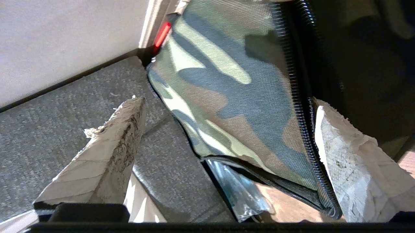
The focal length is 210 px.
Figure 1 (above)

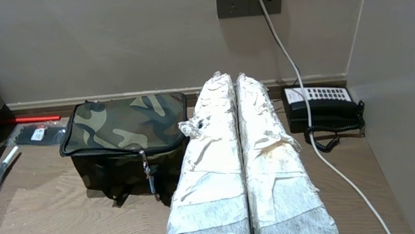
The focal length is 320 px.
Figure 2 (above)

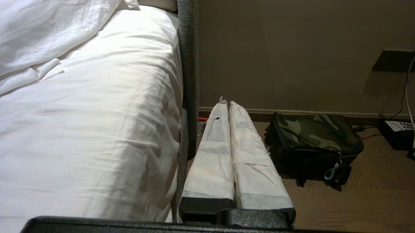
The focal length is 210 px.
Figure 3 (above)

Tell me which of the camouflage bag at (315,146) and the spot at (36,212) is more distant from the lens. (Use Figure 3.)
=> The camouflage bag at (315,146).
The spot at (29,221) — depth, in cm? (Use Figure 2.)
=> Around 85.2 cm.
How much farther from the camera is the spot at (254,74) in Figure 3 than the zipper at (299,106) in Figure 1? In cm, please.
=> 78.9 cm.
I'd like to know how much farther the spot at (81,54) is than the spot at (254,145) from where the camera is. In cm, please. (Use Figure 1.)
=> Around 30.4 cm.
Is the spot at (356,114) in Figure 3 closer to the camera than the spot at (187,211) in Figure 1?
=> No.
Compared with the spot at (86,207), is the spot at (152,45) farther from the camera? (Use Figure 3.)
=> Yes.
